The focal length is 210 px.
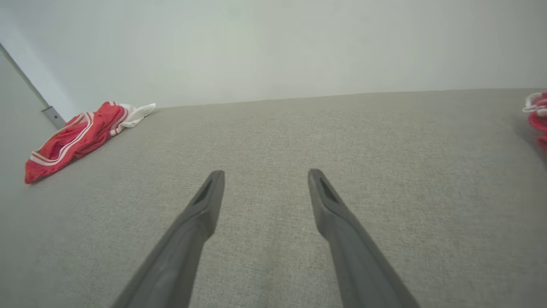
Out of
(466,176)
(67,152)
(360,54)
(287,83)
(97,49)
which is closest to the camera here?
(466,176)

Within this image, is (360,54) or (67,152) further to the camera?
(360,54)

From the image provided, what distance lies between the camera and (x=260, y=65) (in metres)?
0.58

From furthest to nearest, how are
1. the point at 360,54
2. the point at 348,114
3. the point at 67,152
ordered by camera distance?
the point at 360,54 → the point at 67,152 → the point at 348,114

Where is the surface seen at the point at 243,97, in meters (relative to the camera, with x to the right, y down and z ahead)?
(-0.098, -0.231, 0.657)

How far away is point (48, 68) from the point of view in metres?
0.81

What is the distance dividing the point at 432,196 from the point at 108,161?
18.67 inches

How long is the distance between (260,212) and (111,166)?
0.967ft

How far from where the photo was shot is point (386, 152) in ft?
0.79

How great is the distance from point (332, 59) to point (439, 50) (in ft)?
0.76

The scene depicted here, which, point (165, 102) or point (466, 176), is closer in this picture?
point (466, 176)

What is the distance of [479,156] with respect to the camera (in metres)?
0.21

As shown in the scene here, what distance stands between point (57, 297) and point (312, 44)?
63.2 cm

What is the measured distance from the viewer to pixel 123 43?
2.166ft

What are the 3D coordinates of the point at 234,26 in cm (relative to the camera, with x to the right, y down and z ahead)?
(-10.4, -37.8, 53.7)

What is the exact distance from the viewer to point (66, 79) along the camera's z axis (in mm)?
827

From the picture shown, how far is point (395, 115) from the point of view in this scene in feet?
0.98

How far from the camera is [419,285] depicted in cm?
14.3

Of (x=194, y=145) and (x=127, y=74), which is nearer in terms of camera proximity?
(x=194, y=145)

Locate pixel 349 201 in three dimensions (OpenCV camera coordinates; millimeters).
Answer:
(72, 30, 201)

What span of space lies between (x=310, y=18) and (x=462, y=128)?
0.41 m

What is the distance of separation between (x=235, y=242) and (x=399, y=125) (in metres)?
0.26

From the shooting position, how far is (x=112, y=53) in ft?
2.28
